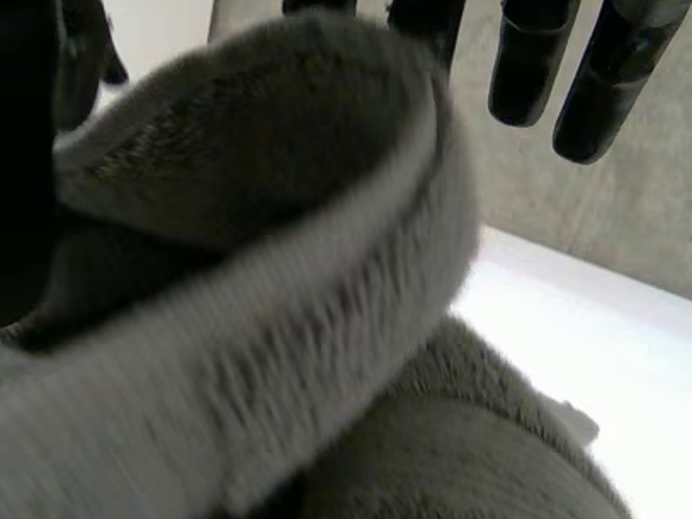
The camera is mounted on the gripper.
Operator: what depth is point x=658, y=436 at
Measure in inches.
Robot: It's 15.9 in away.
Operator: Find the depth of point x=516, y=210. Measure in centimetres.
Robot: Its depth is about 75.0 cm.
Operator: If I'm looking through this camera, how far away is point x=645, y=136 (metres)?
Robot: Depth: 0.670 m.
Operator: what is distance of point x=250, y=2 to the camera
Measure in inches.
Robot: It's about 36.8 in away.
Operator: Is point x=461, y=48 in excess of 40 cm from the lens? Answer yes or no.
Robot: Yes.
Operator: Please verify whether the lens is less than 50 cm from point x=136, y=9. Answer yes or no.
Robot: No.
